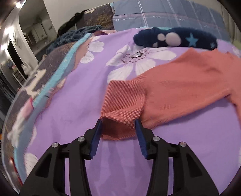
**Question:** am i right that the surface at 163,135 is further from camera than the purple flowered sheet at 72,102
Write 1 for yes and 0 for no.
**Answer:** 0

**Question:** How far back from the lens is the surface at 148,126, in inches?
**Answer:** 4.5in

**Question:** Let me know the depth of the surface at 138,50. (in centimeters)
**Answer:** 30.6cm

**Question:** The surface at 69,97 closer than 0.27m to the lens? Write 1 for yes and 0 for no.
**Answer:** 1

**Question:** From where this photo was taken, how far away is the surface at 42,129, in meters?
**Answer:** 0.147m

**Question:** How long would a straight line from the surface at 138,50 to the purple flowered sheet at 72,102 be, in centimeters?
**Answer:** 28.0cm

